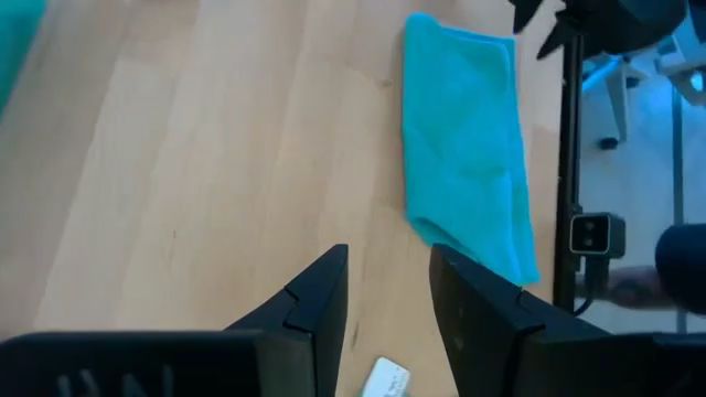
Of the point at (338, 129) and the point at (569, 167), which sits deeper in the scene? point at (569, 167)
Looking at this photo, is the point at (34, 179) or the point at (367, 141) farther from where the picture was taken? point at (367, 141)
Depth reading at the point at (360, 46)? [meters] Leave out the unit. 0.362
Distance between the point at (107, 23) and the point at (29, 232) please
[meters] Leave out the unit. 0.173
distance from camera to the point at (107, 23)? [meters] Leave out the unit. 0.287
